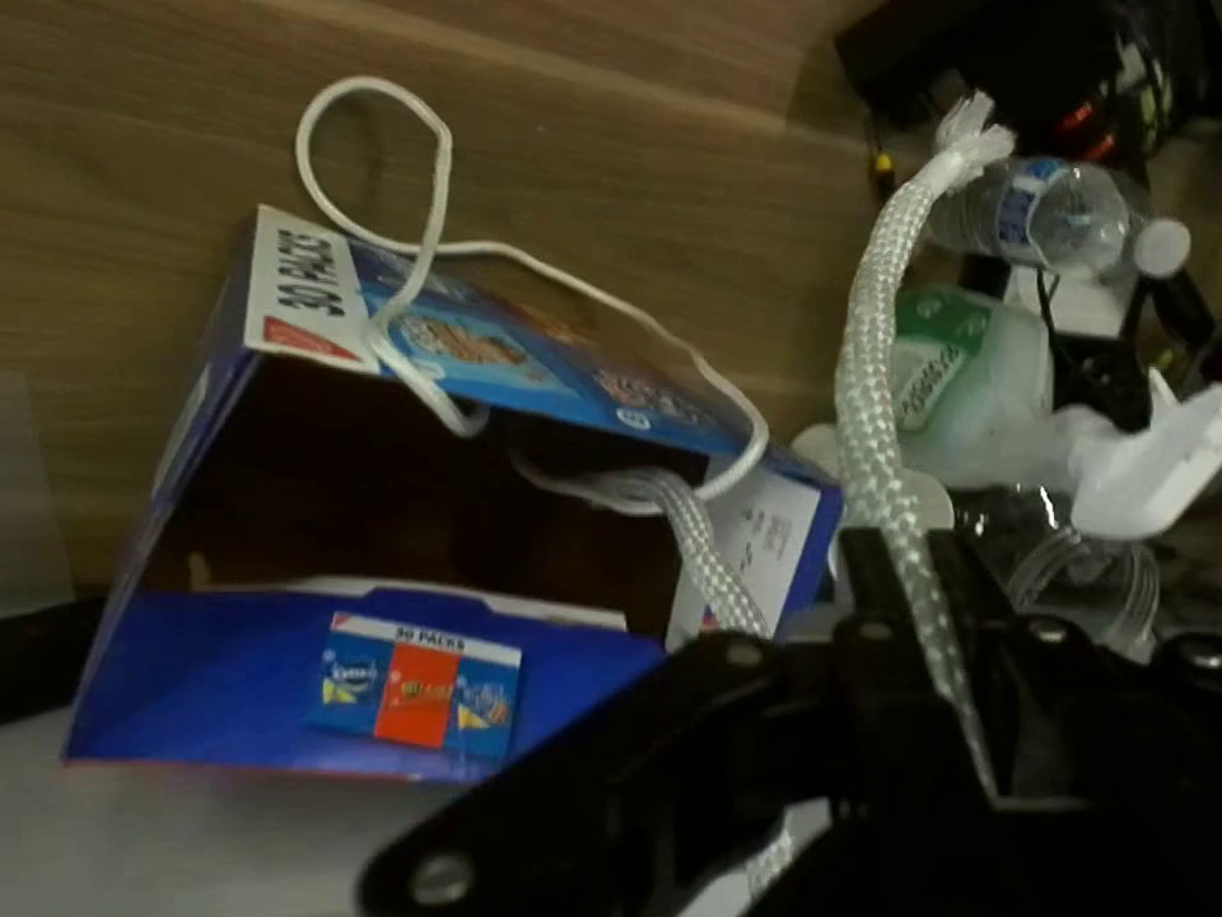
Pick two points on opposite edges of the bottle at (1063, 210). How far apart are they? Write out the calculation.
Actual size ~ 6.1 cm
Edge pixels: (1050, 271), (1075, 163)
Size in the image = sqrt((1075 - 1050)**2 + (271 - 163)**2) = 111 px
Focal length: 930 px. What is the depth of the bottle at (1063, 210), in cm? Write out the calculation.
Distance = focal length * actual size / size in the image = 930 * 6.1 / 111 = 51.1 cm
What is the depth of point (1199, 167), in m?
0.69
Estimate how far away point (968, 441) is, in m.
0.54
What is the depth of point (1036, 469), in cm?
53.0
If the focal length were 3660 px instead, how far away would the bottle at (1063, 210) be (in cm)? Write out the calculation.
Distance = focal length * actual size / size in the image = 3660 * 6.1 / 111 = 201.1 cm
